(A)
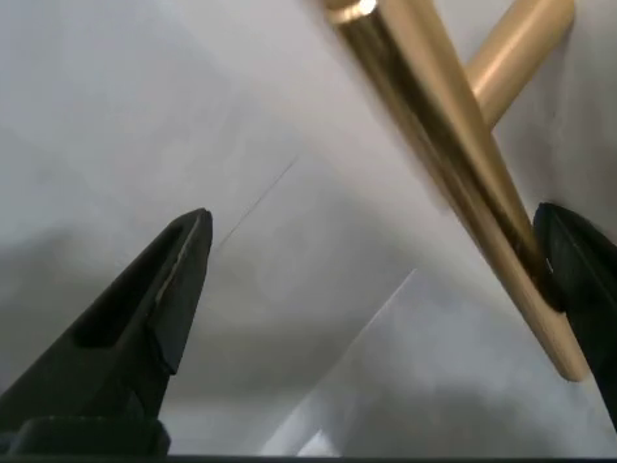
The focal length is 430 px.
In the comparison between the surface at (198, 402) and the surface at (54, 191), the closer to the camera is the surface at (54, 191).
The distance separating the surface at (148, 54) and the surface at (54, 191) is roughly 18.2 cm.
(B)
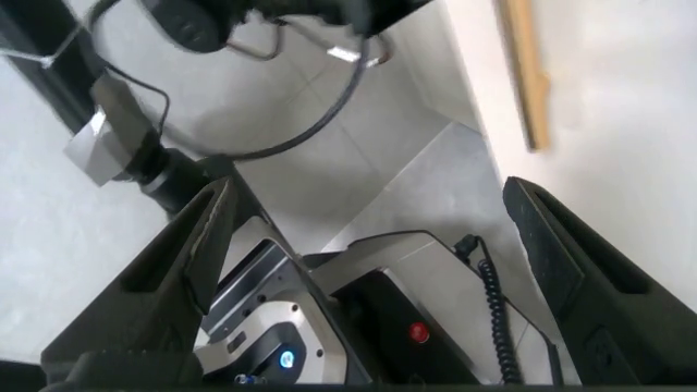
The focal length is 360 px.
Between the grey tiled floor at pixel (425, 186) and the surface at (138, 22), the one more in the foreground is the surface at (138, 22).
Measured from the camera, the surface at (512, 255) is 73.3 cm away.
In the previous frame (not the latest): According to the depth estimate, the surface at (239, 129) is 55.6 cm from the camera.
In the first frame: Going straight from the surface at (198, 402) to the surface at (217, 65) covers 55.9 cm.
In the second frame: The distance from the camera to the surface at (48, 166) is 61.3 cm.
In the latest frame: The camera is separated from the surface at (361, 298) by 65.3 cm.
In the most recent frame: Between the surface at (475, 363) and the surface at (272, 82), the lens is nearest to the surface at (475, 363).
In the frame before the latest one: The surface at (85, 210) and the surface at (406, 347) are 57.0 cm apart.
